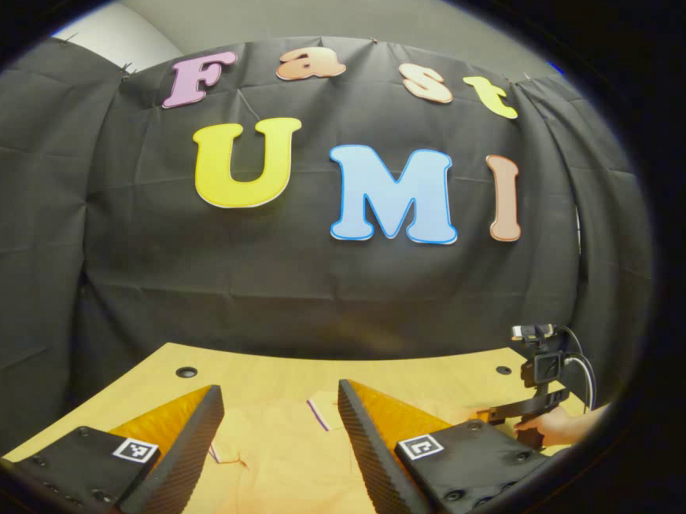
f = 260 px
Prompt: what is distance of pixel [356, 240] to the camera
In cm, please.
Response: 50.3cm

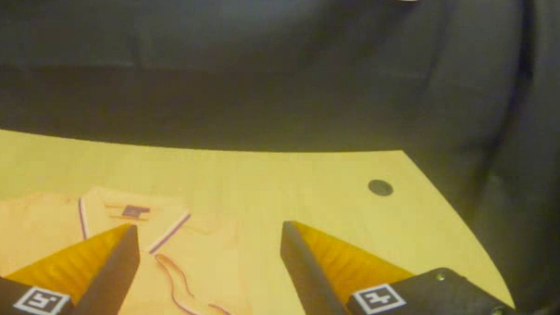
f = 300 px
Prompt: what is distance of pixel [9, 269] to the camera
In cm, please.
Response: 24.0cm

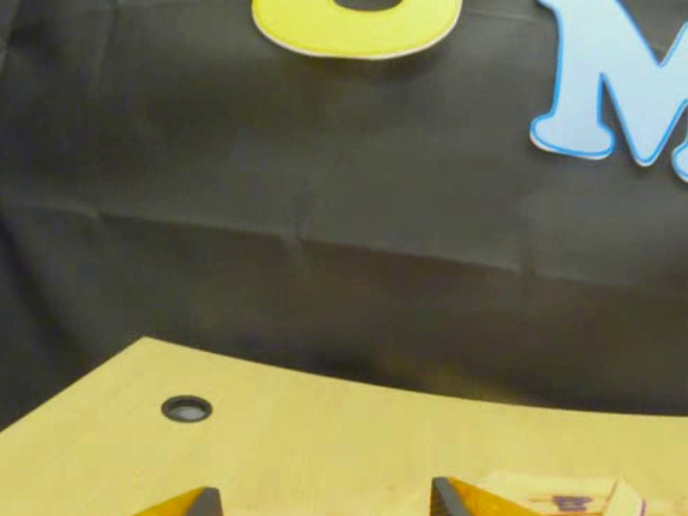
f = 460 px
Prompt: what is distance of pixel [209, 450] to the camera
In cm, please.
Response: 30.3cm

